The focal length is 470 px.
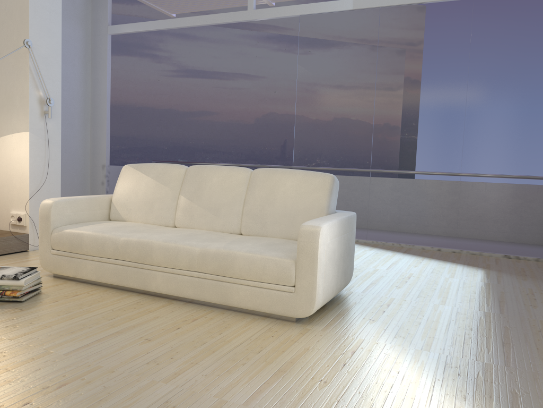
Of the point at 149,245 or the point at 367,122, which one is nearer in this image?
the point at 149,245

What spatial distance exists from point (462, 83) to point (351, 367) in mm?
4031

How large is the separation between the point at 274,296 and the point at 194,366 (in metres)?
0.75

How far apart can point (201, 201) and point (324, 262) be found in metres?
1.24

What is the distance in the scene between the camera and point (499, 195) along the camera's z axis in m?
5.02

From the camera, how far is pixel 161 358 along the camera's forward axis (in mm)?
2090

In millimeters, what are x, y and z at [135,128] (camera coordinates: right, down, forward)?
(-3045, -1680, 10527)

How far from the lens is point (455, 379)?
78.9 inches

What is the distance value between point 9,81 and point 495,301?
4463 mm

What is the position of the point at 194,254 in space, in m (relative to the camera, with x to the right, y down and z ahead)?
(-0.47, 0.31, 2.88)

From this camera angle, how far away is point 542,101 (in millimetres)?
4805

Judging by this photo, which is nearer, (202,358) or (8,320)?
(202,358)

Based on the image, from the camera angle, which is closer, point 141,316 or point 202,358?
point 202,358

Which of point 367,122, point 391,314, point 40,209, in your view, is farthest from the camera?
point 367,122

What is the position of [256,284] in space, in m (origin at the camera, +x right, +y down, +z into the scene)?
(-0.09, 0.46, 2.71)

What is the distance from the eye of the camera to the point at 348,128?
18.6ft

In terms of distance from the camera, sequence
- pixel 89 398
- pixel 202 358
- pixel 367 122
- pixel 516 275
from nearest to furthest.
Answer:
pixel 89 398
pixel 202 358
pixel 516 275
pixel 367 122

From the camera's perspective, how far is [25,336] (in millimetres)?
2283

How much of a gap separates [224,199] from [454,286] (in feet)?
6.25

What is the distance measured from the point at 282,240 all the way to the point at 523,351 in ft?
4.90

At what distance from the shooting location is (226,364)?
2059 mm

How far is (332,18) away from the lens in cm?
566

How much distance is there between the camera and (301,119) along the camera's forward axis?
5.90 metres
